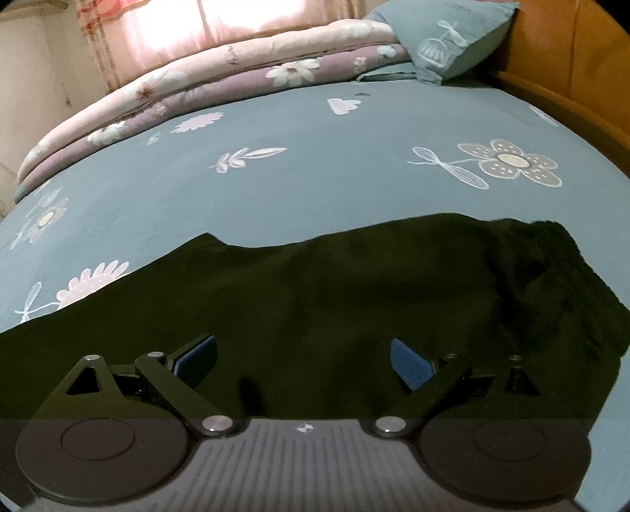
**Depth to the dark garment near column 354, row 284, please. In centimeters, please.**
19.3 cm

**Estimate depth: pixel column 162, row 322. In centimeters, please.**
21.4 cm

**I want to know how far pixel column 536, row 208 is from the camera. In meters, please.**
0.245 m

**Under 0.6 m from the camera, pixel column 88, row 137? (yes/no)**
no

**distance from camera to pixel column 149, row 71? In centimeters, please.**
177.7 cm

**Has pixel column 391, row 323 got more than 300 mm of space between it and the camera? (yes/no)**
no

